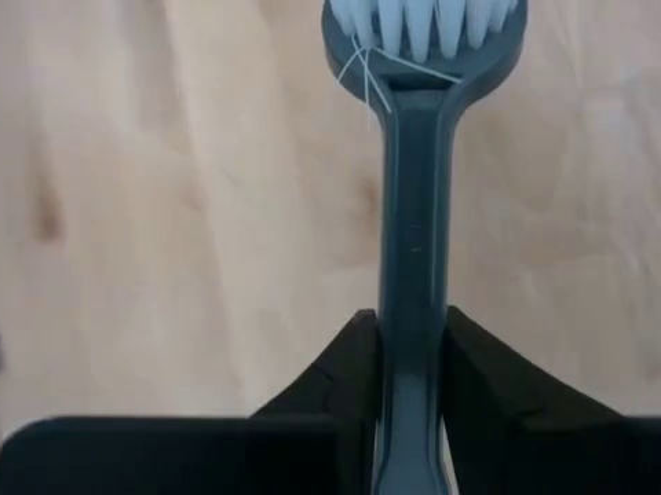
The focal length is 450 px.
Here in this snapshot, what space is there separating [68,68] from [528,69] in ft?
0.696

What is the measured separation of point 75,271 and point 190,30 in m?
0.130

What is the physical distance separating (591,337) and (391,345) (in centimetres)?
7.8

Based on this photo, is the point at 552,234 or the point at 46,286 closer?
the point at 552,234

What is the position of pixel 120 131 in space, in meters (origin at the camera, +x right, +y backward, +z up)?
(-0.096, -0.210, 0.053)

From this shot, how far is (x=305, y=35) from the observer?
164 millimetres

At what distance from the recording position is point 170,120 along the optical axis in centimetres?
19.6

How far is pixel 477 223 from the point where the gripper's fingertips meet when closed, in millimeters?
50

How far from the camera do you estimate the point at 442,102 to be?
8.3 cm

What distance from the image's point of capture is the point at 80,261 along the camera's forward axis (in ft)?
0.741

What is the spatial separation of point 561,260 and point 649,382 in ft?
0.136

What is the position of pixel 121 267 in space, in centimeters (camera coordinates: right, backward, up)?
(-9.7, -21.3, -0.9)

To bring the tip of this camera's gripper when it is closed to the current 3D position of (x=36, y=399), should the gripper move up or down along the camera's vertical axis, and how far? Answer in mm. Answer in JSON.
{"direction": "down", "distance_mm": 63}

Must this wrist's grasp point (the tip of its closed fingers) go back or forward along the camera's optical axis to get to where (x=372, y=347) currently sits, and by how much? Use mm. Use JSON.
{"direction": "back", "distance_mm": 27}

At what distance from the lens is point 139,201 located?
20.6 centimetres

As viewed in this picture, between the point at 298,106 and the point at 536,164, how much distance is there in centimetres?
8.7

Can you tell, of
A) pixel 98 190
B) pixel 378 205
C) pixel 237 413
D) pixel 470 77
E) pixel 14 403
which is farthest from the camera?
pixel 14 403

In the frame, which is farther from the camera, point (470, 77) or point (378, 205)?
point (378, 205)

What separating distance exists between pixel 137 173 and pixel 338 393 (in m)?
0.176

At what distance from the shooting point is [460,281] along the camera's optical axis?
5.58 inches

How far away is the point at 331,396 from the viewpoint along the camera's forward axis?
0.207 feet

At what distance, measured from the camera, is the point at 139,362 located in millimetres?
210

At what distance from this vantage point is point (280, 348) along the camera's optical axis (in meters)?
0.175

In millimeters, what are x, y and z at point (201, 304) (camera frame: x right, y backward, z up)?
(-54, -192, -24)

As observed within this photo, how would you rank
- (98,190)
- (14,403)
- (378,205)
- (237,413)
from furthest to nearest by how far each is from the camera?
(14,403), (98,190), (237,413), (378,205)

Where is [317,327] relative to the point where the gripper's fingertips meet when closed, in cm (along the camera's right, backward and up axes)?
(-2.2, -5.8, -1.1)

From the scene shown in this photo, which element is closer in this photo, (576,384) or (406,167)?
(406,167)
